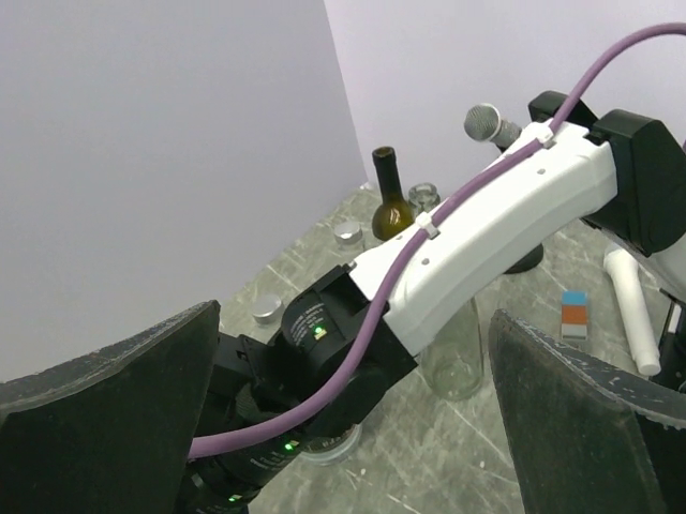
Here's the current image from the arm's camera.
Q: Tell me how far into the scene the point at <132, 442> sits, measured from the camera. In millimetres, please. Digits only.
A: 99
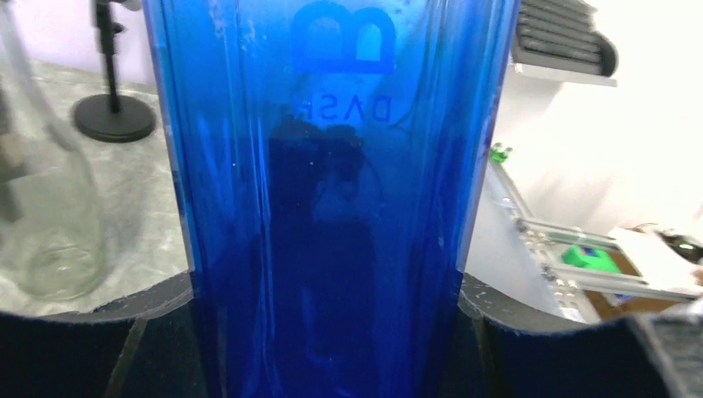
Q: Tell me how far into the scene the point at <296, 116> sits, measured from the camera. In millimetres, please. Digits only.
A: 73
